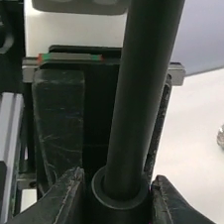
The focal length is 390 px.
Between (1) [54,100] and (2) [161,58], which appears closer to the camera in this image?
(2) [161,58]

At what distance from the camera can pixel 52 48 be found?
18.3cm

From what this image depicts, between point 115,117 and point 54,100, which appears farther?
point 54,100

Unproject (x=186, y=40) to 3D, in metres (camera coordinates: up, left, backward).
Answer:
(0.141, -0.148, -0.771)

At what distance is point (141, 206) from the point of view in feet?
0.413

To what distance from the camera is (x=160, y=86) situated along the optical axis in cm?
10.0

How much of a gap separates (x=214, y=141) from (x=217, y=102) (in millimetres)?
93

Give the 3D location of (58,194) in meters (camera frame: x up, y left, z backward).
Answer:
(-0.025, 0.016, -0.115)

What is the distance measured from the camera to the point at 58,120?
0.172 metres

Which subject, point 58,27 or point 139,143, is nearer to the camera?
point 139,143

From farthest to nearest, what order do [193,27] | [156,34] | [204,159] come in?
[193,27] → [204,159] → [156,34]

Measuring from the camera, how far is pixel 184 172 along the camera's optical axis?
1.769ft

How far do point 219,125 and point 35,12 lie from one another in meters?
0.473

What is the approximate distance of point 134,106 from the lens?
0.103 metres

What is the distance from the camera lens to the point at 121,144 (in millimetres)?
113

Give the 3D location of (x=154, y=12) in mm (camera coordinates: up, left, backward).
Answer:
(22, -9, -86)

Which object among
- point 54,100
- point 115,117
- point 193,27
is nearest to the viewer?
point 115,117

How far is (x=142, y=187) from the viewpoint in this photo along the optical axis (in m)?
0.129

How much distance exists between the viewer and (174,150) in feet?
1.899

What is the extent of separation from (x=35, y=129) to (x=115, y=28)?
60 millimetres

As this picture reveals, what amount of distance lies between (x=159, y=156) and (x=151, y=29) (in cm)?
49.7

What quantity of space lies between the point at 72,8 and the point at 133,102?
3.19 inches

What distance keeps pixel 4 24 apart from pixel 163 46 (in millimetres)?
198
